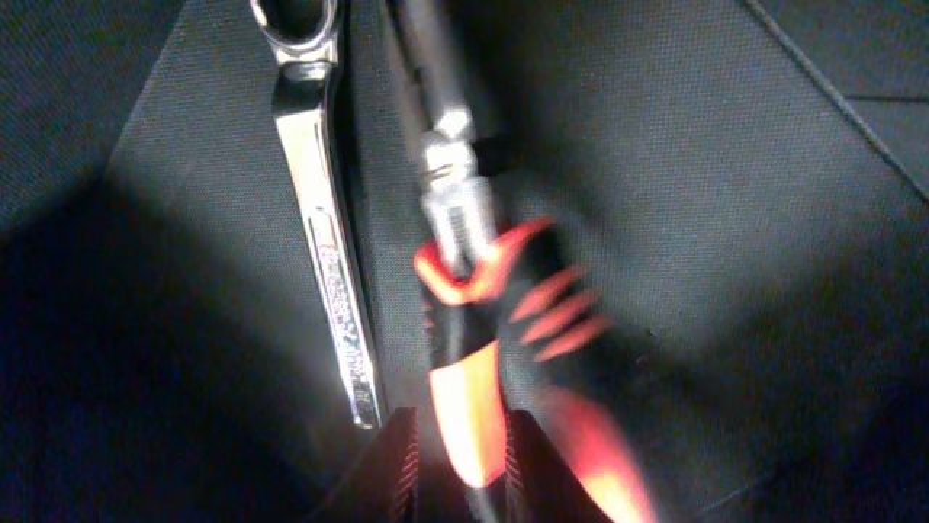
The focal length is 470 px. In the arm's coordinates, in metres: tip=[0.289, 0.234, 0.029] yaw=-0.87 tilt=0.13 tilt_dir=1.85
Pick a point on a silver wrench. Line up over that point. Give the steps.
Silver wrench: at (298, 23)
Where the gripper would land: (468, 382)
Offset right in the picture ~ -0.038 m
Offset up in the picture ~ 0.077 m
Picture right, in the arm's axes = (cos(yaw), sin(yaw)) = (cos(-0.87), sin(-0.87)) = (0.645, -0.764)
Picture up, in the arm's axes = (-sin(yaw), cos(yaw)) = (0.764, 0.645)
Move = offset right * picture right + offset up * picture up = -0.038 * (0.645, -0.764) + 0.077 * (0.764, 0.645) = (0.034, 0.079) m
New position = tip + move = (0.289, 0.234) + (0.034, 0.079) = (0.323, 0.313) m
Distance to move = sqrt(0.034**2 + 0.079**2) = 0.086 m
Lined up already (within 0.02 m)? 0.086 >= 0.02, so no
